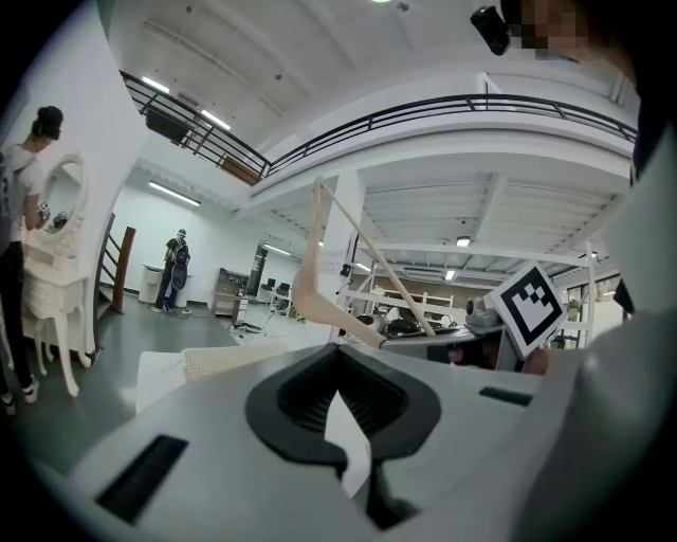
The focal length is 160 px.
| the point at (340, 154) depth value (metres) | 1.62 |
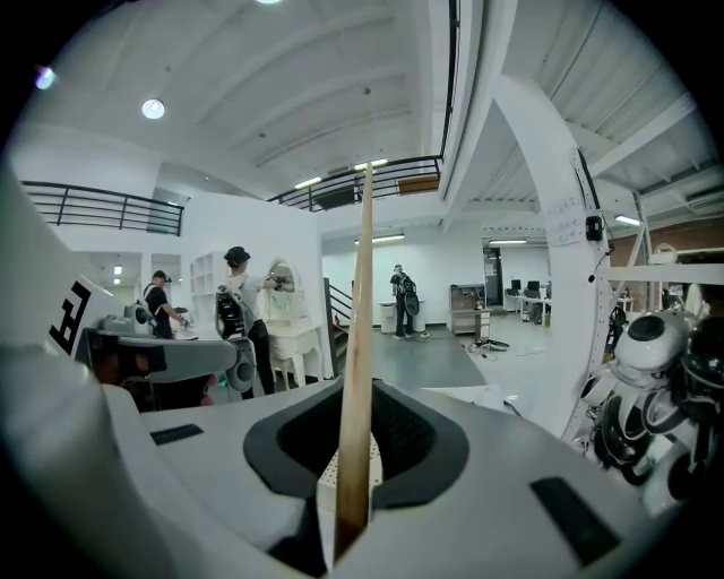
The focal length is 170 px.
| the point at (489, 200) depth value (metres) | 2.54 |
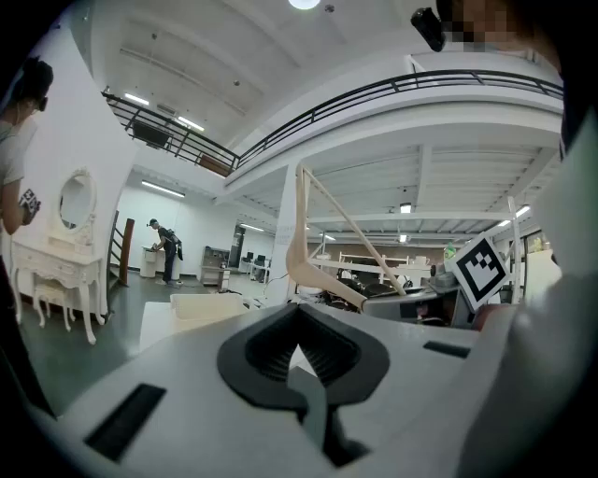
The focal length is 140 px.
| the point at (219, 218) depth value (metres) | 4.36 |
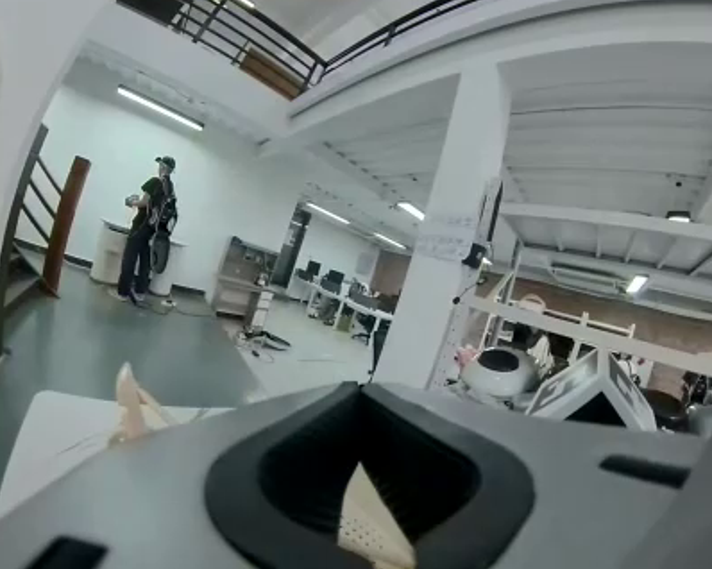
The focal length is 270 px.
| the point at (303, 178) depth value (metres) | 4.53 |
